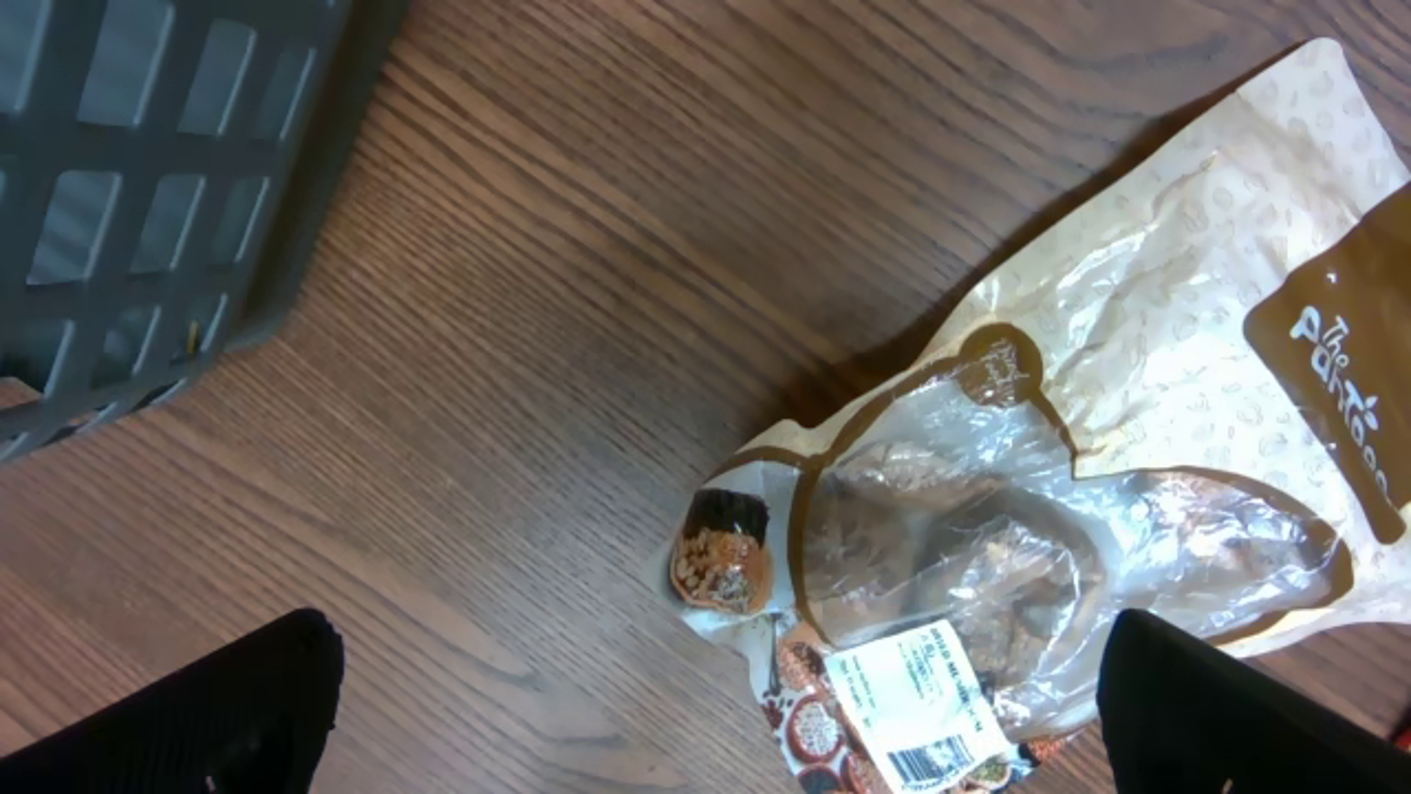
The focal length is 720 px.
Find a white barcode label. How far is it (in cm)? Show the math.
Pixel: (918, 713)
Edge pixels: (861, 735), (976, 679)
Span in pixels = √((976 - 861)² + (735 - 679)²) = 128 px
Physical span ≈ 3.8 cm
Distance = focal length × physical span / span in pixels = 720 × 3.8 / 128 = 21.4 cm
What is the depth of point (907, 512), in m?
0.202
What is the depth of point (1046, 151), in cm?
19.8
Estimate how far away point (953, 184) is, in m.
0.205
